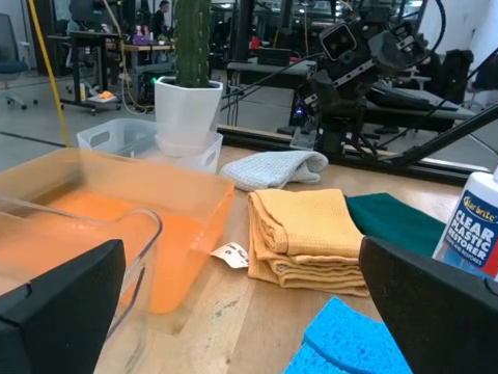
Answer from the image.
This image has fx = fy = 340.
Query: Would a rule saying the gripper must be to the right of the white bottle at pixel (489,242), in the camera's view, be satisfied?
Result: no
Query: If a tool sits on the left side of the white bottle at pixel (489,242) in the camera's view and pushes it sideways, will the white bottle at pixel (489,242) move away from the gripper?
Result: yes
